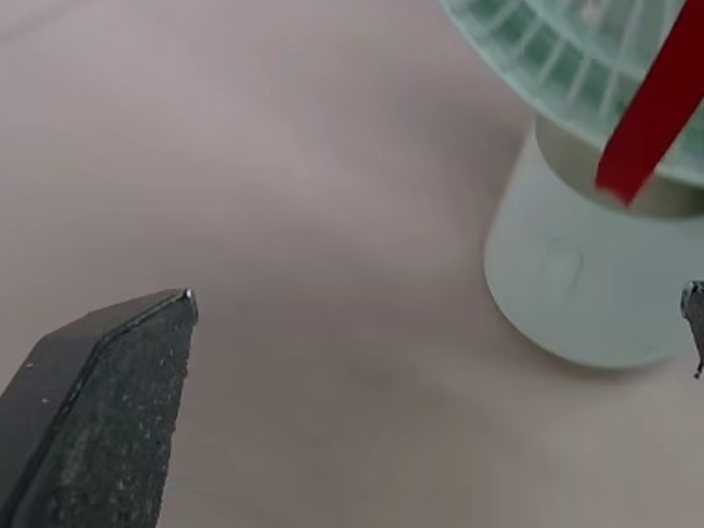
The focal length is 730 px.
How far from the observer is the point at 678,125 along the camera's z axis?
5.06 inches

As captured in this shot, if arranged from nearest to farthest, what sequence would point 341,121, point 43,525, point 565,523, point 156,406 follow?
point 43,525 < point 156,406 < point 565,523 < point 341,121

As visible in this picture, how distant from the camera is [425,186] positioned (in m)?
0.280

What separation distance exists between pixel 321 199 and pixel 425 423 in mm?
94

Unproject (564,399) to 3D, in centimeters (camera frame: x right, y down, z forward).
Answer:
(6.8, 4.3, 23.0)

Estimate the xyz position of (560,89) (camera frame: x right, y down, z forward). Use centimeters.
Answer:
(4.4, -3.7, 15.2)

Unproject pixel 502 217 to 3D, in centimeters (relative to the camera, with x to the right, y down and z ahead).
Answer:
(5.1, -1.6, 24.4)

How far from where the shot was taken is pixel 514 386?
0.232m

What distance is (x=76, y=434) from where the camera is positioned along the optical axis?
0.216ft

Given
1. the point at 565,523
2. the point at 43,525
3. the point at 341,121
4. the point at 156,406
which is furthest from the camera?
the point at 341,121

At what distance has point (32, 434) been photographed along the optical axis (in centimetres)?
6.3

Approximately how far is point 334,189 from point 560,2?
0.133 metres

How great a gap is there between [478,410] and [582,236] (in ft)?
0.205

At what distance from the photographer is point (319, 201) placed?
0.886 ft

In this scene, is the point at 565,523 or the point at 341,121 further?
the point at 341,121

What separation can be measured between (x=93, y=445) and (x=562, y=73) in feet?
0.411

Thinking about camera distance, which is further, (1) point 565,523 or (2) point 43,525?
(1) point 565,523

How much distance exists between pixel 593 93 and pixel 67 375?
0.125m

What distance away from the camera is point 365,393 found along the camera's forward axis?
0.224 metres

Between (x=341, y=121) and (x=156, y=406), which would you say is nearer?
(x=156, y=406)

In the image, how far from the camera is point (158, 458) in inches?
3.34

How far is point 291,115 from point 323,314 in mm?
95

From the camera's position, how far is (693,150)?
145 mm
